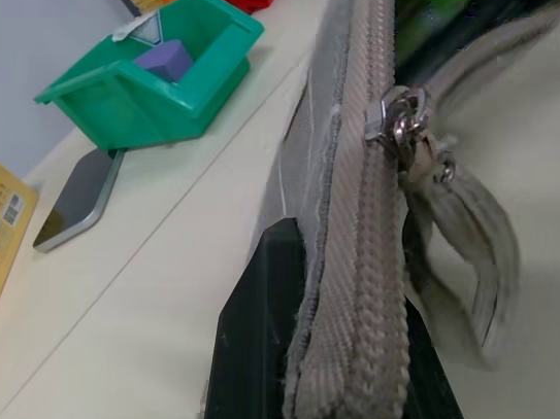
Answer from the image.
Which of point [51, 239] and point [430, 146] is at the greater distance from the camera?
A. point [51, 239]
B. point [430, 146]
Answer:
A
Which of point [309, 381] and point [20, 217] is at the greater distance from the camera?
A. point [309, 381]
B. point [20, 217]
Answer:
B
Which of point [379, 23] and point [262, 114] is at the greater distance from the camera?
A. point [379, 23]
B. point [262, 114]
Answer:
B
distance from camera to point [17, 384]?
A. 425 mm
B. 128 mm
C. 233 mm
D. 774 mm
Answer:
C
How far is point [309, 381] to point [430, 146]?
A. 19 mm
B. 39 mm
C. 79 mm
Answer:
B
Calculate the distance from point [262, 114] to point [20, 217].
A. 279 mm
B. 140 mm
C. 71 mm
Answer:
A
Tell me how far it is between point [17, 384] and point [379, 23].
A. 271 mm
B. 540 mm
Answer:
A
